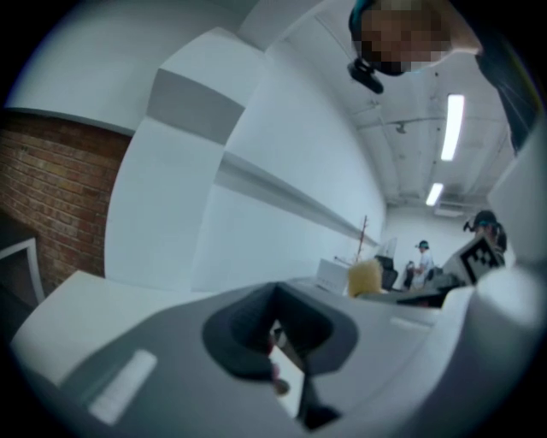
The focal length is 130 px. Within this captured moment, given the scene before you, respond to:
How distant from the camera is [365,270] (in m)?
0.14

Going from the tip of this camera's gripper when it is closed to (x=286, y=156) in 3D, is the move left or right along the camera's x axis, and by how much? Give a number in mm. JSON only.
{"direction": "right", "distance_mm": 73}

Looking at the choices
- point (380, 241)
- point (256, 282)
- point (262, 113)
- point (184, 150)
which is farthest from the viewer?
point (380, 241)

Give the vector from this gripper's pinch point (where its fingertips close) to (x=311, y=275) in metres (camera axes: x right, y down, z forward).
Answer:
(0.412, 0.587, 1.249)

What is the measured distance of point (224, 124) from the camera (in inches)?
17.87

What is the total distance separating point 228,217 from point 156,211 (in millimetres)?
398

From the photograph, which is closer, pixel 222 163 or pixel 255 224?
pixel 222 163

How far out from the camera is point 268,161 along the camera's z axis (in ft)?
2.34

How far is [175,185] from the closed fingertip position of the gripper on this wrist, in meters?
0.56

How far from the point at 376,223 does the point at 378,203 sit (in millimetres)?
507

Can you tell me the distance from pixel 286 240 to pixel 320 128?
1.08 m

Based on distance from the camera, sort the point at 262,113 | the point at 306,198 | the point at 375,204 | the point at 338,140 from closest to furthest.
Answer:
1. the point at 262,113
2. the point at 306,198
3. the point at 338,140
4. the point at 375,204

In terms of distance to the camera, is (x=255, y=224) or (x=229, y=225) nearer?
(x=229, y=225)

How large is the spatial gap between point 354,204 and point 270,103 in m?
1.52

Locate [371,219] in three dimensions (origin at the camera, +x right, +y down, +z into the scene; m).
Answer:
(1.974, 0.002, 2.266)

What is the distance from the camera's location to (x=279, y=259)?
1.04 meters

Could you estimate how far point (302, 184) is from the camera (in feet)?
2.95

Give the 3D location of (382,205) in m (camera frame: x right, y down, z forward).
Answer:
(3.158, -0.398, 3.113)

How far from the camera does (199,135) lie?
0.46 m

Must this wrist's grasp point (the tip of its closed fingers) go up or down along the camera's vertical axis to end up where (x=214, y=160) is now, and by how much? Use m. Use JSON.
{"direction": "up", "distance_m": 0.318}

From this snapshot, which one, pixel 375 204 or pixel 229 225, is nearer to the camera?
pixel 229 225

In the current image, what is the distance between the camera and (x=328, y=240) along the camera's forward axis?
1.50 m

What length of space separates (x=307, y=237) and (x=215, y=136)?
3.577 feet

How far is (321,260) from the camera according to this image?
104.5 cm

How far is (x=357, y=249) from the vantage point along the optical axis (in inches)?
91.17

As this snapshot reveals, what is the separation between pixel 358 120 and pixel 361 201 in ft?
4.20

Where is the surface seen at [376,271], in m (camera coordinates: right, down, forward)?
(0.140, 0.072, 0.143)
